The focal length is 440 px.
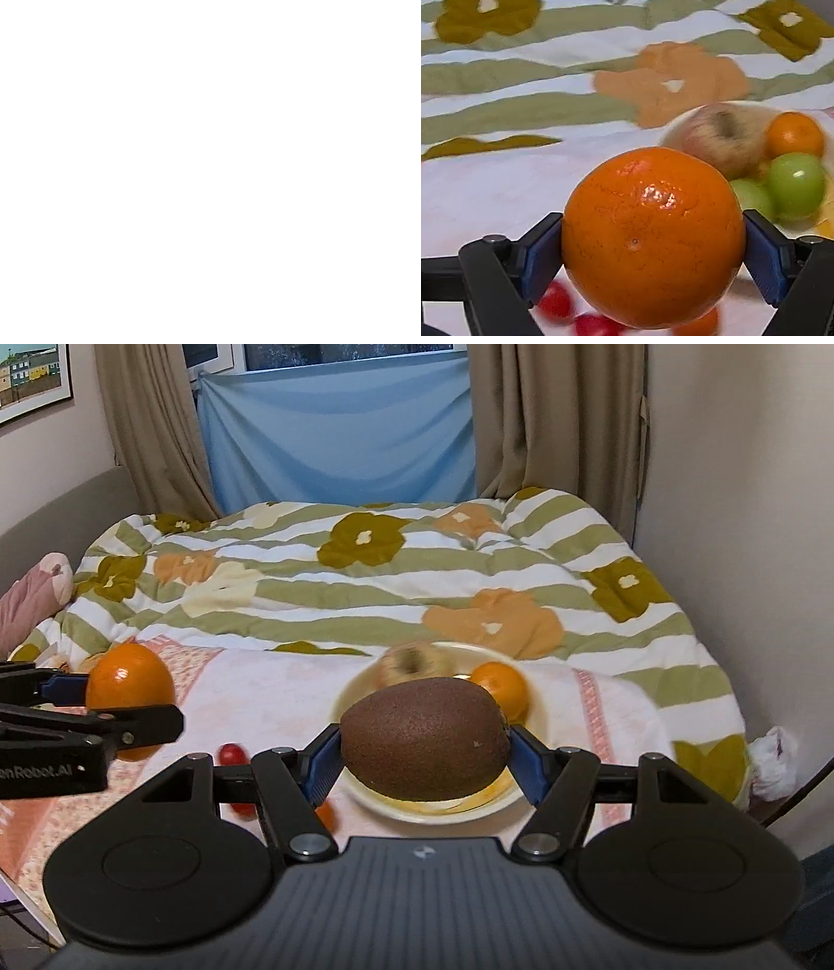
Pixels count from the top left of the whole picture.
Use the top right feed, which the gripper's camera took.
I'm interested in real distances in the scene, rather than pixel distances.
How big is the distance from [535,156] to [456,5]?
2.265 feet

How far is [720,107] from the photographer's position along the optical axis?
0.360 m

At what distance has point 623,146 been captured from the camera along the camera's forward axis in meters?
0.433

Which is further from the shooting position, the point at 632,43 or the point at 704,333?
the point at 632,43

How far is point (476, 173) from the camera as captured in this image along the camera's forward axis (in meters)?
0.398

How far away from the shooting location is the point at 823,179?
1.091 feet

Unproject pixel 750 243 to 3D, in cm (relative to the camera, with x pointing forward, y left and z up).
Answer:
(13.4, -3.8, -2.4)

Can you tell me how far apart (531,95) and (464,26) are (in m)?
0.299

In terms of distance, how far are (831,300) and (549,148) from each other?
1.230 feet

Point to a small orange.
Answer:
(698, 327)

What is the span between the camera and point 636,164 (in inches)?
5.35

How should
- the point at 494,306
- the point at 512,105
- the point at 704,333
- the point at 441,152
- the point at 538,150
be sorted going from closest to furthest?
the point at 494,306 < the point at 704,333 < the point at 538,150 < the point at 441,152 < the point at 512,105

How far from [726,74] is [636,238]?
0.718 metres

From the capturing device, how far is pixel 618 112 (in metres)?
0.733

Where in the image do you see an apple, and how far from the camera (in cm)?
(724, 139), 34.5 cm

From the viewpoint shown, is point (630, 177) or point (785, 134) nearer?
point (630, 177)

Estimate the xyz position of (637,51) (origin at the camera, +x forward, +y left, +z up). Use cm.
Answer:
(84.9, -1.9, 22.7)

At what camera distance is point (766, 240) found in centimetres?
12.2

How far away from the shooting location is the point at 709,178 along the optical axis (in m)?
0.135
